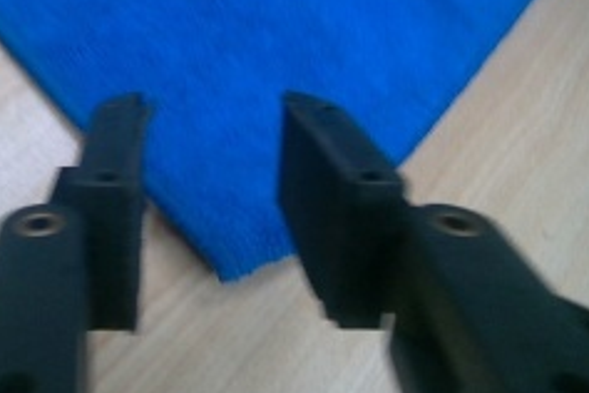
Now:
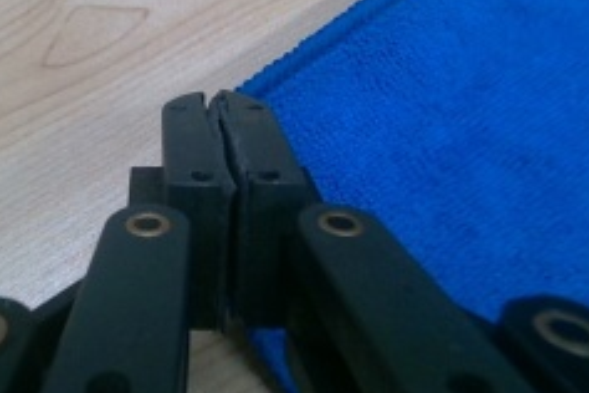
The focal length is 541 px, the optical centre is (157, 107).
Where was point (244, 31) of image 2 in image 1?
out of view
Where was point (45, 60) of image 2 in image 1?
out of view
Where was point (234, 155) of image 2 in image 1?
on the gripper
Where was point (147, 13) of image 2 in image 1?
out of view
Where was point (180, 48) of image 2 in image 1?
out of view
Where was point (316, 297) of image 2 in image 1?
on the gripper
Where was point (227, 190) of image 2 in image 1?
on the gripper
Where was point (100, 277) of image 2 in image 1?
on the gripper
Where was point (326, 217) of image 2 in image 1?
on the gripper
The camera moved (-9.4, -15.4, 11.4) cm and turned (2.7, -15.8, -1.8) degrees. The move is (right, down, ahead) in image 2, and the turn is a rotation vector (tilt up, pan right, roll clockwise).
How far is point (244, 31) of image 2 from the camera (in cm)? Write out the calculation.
Match in image 1: out of view, so can't triangulate
Depth by eye ≈ 14.2 cm
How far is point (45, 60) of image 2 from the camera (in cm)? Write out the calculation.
Match in image 1: out of view, so can't triangulate
Depth by eye ≈ 13.6 cm
